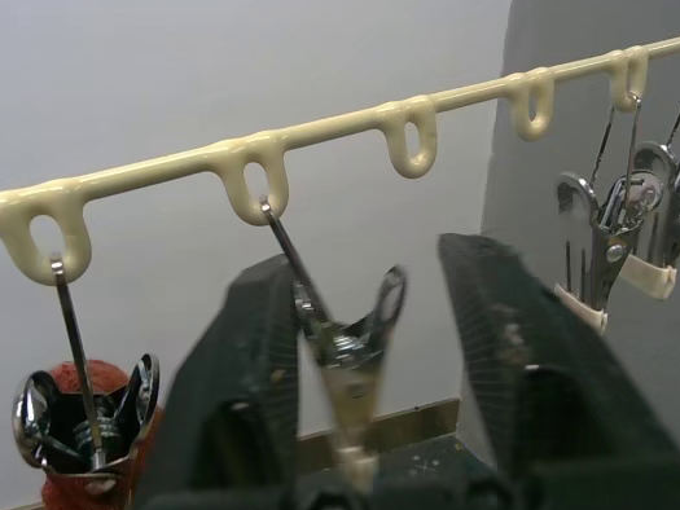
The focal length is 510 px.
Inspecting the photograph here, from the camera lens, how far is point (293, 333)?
0.283 feet

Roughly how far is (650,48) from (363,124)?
0.353 feet

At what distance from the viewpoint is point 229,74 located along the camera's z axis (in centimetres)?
62.6

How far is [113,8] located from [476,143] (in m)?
0.511

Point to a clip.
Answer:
[345,338]

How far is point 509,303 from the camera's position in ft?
0.259

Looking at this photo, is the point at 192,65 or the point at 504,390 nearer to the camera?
the point at 504,390

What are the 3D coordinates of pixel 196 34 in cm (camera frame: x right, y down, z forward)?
(-16.8, -25.9, 59.5)

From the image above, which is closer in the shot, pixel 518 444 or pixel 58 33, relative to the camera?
pixel 518 444

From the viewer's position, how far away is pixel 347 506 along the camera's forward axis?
59 mm

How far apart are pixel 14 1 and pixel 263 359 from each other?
2.034 ft

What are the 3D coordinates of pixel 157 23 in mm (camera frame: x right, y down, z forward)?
(-208, -264, 576)

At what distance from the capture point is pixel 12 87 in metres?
0.552

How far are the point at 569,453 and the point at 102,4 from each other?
63.5 centimetres

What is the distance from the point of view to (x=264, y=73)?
640 mm

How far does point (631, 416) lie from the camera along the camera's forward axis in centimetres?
6.6

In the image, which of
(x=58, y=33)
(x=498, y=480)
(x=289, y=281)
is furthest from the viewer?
(x=58, y=33)

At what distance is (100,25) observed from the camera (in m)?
0.558
